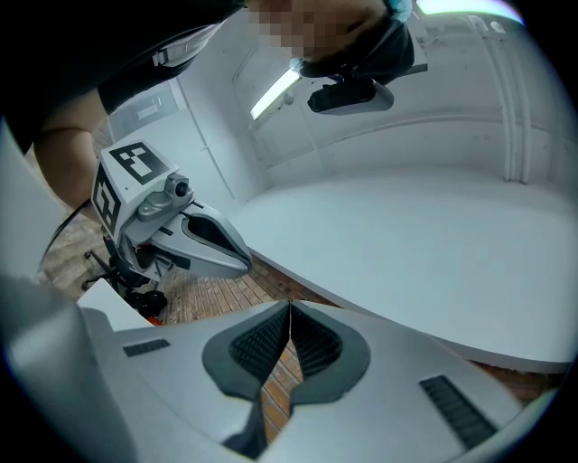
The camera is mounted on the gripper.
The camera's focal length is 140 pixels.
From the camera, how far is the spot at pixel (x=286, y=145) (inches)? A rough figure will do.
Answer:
Maybe 90 inches.
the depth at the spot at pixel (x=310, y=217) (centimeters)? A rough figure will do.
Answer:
106 centimeters or so.
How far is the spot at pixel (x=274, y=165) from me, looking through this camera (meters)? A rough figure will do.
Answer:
I'd estimate 2.83 meters.
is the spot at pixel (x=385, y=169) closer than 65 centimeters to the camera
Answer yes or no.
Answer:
No
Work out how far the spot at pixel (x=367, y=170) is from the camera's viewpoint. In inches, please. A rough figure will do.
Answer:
The camera is 61 inches from the spot at pixel (x=367, y=170).
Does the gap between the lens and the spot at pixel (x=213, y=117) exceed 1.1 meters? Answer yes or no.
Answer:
Yes
